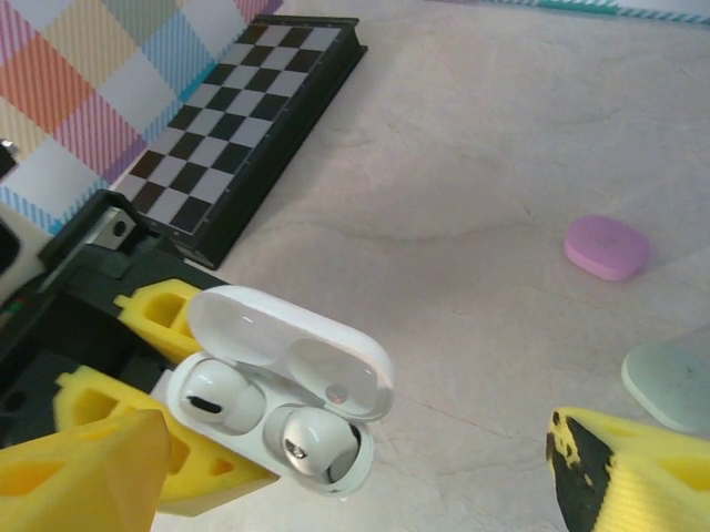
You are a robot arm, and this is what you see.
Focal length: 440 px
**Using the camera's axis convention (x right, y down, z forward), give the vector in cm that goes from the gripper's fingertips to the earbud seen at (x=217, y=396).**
-3.6, -0.1, 2.1

